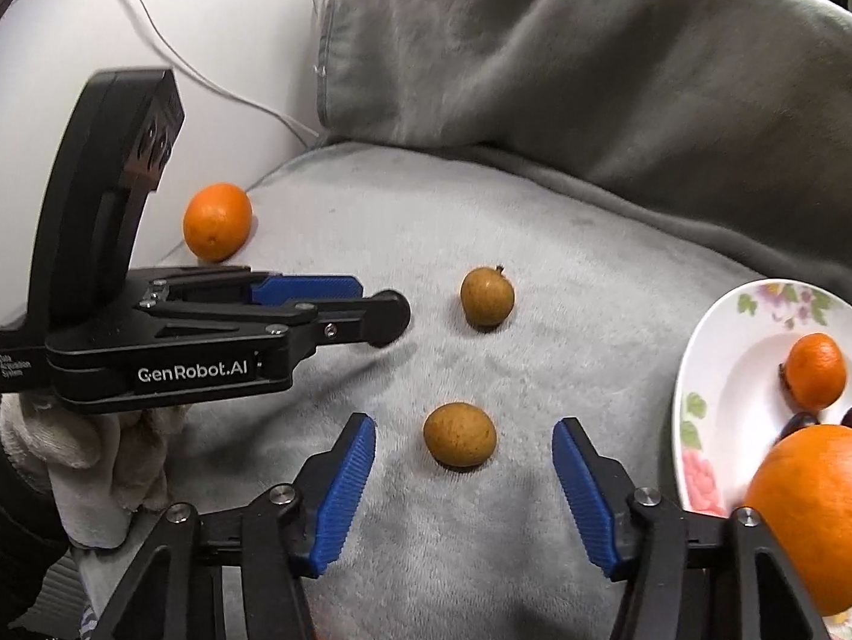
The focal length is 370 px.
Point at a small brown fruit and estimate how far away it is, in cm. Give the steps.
Position in the image: (459, 430)
Endpoints: (429, 451), (491, 420)
Apparent size = √((491 − 429)² + (451 − 420)²) = 69 px
Physical size ≈ 2.6 cm
Depth = focal length × physical size ÷ apparent size = 370 × 2.6 ÷ 69 = 13.9 cm
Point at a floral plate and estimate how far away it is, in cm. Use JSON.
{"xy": [729, 411], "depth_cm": 12.3}
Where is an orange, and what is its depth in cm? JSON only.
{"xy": [219, 210], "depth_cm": 24.1}
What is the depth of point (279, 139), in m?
0.351
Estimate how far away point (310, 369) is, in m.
0.178
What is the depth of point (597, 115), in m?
0.213
